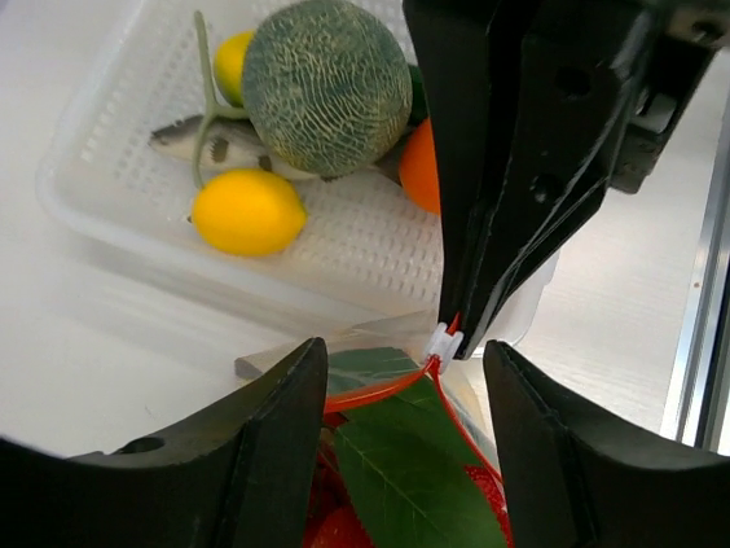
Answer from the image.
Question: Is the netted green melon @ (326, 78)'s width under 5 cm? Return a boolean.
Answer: False

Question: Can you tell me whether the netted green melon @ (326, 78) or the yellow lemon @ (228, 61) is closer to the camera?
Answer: The netted green melon

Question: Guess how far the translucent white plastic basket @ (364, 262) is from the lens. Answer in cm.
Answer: 42.3 cm

